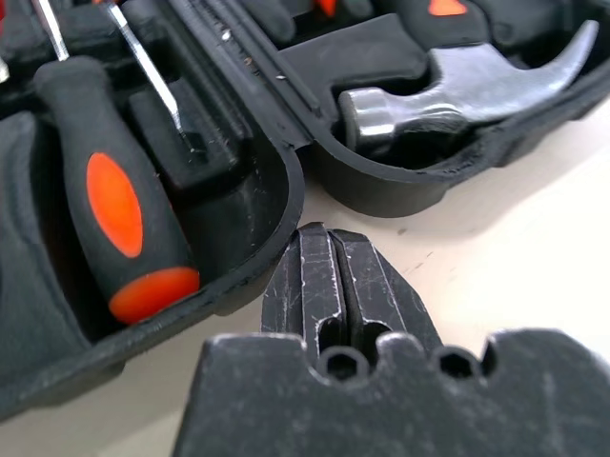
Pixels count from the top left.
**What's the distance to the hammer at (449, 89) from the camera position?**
12.6 centimeters.

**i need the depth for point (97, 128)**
10.6 centimeters.

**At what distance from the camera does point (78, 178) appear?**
9.7 centimeters.

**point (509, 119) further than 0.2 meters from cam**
No.

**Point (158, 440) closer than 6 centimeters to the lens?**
No.

